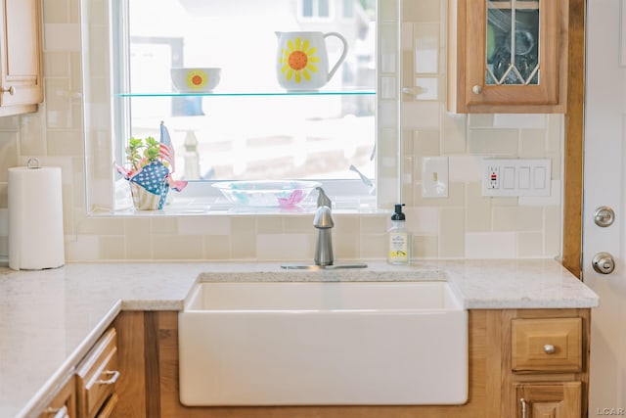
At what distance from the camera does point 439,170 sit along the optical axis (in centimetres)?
286

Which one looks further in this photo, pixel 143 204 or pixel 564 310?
pixel 143 204

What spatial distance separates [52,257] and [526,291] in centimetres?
132

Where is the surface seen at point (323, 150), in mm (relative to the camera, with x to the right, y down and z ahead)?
(33, -190, 3107)

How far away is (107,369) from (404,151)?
112 cm

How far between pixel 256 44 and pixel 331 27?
0.80 feet

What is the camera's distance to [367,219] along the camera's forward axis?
2875 mm

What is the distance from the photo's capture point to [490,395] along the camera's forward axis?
7.89 ft

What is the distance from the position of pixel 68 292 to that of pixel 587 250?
1.50 metres

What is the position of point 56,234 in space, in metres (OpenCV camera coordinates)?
(-0.73, 0.07, 2.74)

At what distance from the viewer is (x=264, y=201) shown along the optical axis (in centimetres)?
300

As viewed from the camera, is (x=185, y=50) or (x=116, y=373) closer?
(x=116, y=373)

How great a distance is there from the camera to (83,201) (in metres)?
2.87

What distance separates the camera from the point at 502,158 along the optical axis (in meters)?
2.86

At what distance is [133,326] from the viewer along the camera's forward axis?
2373 mm

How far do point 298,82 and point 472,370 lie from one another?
3.40ft

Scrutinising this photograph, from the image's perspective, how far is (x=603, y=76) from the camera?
9.22ft

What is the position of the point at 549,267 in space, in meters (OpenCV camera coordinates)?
(0.68, 0.17, 2.76)

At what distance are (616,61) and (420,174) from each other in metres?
0.66

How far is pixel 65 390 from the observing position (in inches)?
72.4

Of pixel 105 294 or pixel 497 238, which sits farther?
pixel 497 238
